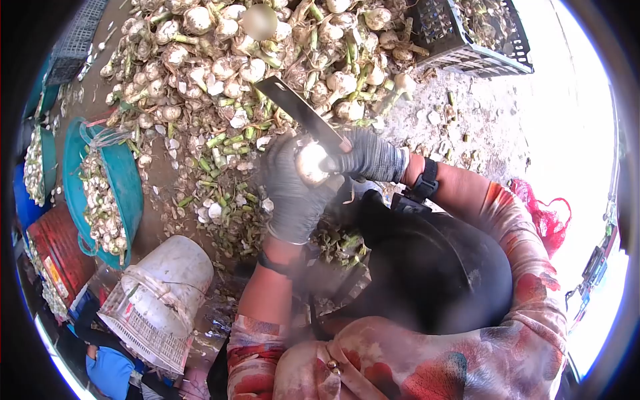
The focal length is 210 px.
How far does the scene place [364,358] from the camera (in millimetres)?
148

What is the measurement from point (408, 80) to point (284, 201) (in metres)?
0.393

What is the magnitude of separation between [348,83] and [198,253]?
62.5 centimetres

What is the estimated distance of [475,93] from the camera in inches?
16.70

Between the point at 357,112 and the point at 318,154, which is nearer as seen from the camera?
the point at 318,154

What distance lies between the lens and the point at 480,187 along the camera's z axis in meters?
0.235

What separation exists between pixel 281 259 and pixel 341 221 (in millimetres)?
283

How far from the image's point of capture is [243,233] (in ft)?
1.748

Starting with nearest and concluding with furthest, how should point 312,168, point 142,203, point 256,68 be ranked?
1. point 312,168
2. point 256,68
3. point 142,203

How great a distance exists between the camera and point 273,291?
0.287 metres

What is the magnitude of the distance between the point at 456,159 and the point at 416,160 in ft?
1.185

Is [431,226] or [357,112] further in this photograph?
[357,112]

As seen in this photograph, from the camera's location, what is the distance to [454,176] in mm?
255

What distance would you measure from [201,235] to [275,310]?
429 millimetres

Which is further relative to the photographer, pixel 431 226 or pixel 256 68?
pixel 256 68

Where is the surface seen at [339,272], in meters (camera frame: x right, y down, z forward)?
(0.059, 0.225, 0.645)

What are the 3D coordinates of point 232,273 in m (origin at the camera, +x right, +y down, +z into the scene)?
(-0.306, 0.241, 0.629)

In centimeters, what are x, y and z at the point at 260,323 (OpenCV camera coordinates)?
(-9.0, 17.7, 25.7)

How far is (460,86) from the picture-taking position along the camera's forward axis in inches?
16.62

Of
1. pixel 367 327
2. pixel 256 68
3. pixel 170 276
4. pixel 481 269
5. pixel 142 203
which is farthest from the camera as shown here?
pixel 142 203

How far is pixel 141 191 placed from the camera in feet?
1.522

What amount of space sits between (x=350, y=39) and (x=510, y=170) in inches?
28.97

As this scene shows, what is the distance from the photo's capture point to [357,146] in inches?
11.19
